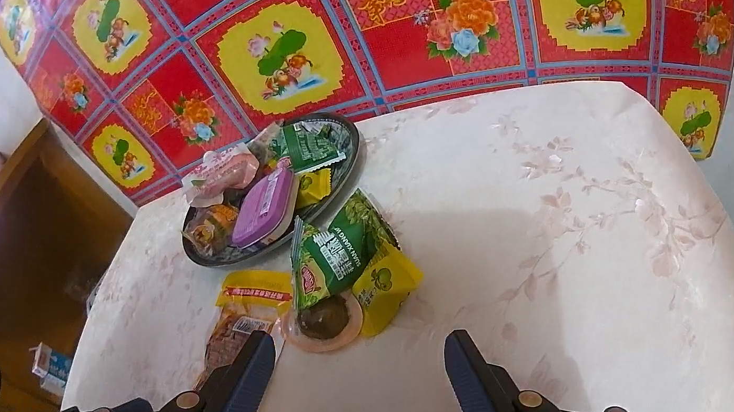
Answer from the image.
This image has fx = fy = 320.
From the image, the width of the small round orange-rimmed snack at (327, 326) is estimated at 1.0 inches.
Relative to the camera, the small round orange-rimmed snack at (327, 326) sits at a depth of 6.4 inches.
